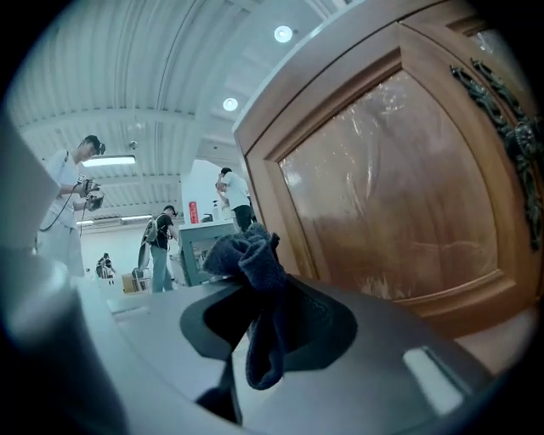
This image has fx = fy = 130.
**Along the viewing direction, how far away is the door panel seen at x=390, y=187? Reply in plain English.**
From the viewpoint of this photo, the door panel seen at x=390, y=187 is 8.3 cm away.

**Report the depth value at pixel x=180, y=174. Reply in plain English.**
The distance between the lens and pixel x=180, y=174 is 294.3 cm.

**What's the 3D distance pixel x=294, y=125 to the door panel seen at x=390, y=187? Reply in plain English.**
Straight-line distance, pixel x=294, y=125 to the door panel seen at x=390, y=187: 12.0 cm.

**Is the separation between pixel x=294, y=125 and the camera under 6 cm?**
No.

**Pixel x=269, y=202 — depth? Reply in plain English.**
In camera coordinates, pixel x=269, y=202 has a depth of 17.4 cm.

**Distance of pixel x=297, y=214 from the lens? Reply in plain English.**
The depth at pixel x=297, y=214 is 15.3 cm.

**Find the depth of pixel x=229, y=119. Reply in plain English.**
The distance from the camera to pixel x=229, y=119 is 537.2 cm.

